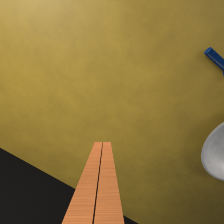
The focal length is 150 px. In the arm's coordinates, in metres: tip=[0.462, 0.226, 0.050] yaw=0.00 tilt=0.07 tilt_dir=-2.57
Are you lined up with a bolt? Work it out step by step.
Bolt: at (215, 58)
Where the gripper would land: (110, 103)
Gap right in the image ≈ 0.131 m
Gap up in the image ≈ 0.065 m
Image right, in the arm's axes = (cos(yaw), sin(yaw)) = (cos(0.00), sin(0.00)) = (1.000, 0.000)
Image up, in the arm's axes = (-sin(yaw), cos(yaw)) = (0.000, 1.000)
Move = gap right × image right + gap up × image up = 0.131 × (1.000, 0.000) + 0.065 × (0.000, 1.000) = (0.131, 0.065) m
Goal = tip + move = (0.462, 0.226) + (0.131, 0.065) = (0.593, 0.291) m
Length of the move = √(0.131² + 0.065²) = 0.146 m
Lined up (within 0.02 m)? 0.146 ≥ 0.02, so no
